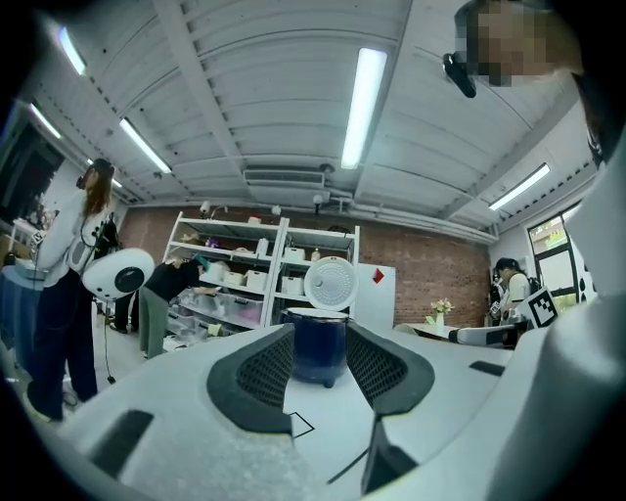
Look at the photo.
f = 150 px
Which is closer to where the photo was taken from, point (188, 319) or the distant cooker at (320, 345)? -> The distant cooker at (320, 345).
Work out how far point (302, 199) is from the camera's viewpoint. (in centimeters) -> 236.4 centimeters.
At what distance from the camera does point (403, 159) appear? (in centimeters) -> 165.2 centimeters.
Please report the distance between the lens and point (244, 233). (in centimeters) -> 219.8 centimeters.
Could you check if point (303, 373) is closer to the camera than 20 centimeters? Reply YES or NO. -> NO.
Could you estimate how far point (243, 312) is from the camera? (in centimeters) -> 153.6 centimeters.
